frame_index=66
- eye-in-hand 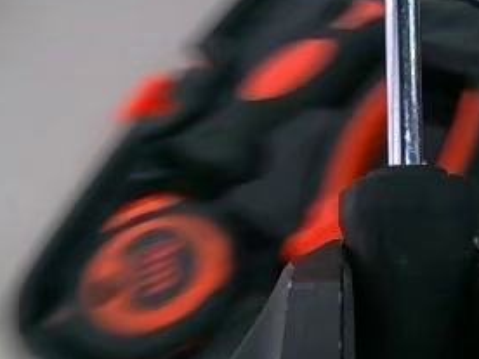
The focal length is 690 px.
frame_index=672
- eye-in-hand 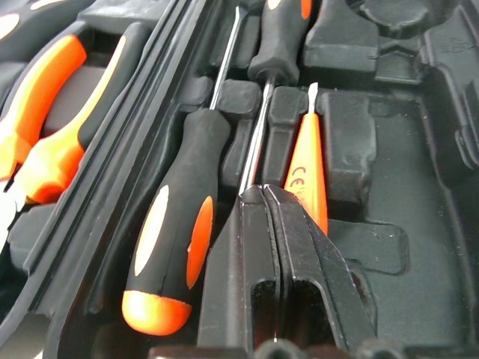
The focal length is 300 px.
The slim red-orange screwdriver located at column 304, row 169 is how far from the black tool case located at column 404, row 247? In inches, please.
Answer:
1.9
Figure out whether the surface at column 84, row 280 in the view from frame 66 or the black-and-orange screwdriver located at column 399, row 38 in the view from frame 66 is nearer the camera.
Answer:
black-and-orange screwdriver located at column 399, row 38 in the view from frame 66
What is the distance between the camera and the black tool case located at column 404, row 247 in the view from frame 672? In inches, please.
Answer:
4.4
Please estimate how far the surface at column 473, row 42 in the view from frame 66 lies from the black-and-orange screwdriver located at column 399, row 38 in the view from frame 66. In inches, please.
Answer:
6.4
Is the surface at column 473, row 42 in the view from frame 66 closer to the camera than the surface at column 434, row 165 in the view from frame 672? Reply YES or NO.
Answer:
NO.
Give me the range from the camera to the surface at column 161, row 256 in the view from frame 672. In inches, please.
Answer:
3.7
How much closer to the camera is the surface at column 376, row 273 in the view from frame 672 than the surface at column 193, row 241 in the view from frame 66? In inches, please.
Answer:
5.1
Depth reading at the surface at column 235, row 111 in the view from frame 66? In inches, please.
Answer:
10.5
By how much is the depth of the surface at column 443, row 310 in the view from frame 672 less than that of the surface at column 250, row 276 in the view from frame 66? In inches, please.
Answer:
4.9
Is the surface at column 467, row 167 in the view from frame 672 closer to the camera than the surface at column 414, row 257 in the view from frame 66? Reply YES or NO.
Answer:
NO.
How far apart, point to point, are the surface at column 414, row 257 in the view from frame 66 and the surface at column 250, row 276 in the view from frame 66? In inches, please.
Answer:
5.7
